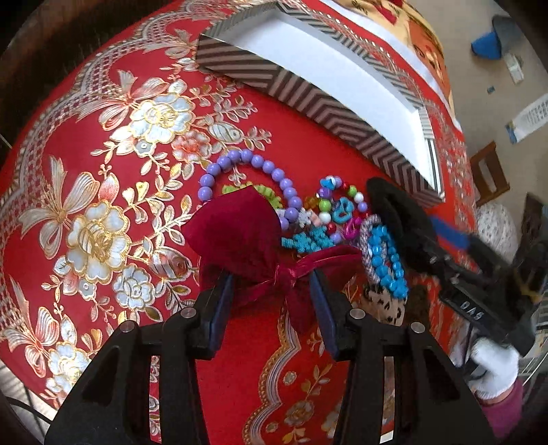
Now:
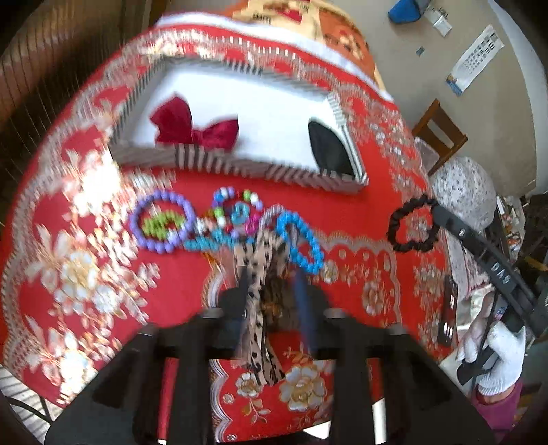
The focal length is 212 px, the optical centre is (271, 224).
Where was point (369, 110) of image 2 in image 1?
[442, 133]
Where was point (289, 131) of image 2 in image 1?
[387, 131]
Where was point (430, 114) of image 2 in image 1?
[483, 154]
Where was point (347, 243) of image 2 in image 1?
hidden
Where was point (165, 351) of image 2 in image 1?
on the gripper
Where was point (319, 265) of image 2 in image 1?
[400, 290]
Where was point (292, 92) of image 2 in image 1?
[386, 91]
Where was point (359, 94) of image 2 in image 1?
[437, 115]
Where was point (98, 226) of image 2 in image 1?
[144, 177]
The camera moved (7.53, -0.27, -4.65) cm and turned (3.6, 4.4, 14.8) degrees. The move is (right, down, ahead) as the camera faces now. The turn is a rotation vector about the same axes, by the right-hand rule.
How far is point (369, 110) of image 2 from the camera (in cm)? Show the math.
Same point in image 1: (442, 133)
Lens distortion: too large to triangulate
Depth ~ 45.3 cm
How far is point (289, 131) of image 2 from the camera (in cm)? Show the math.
Same point in image 1: (387, 131)
Lens distortion: too large to triangulate
Depth ~ 30.2 cm
